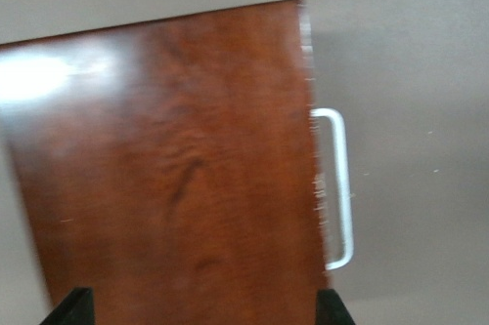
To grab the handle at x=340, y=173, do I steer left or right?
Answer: right
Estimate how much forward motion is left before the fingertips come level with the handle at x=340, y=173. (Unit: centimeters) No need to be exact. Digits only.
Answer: 37
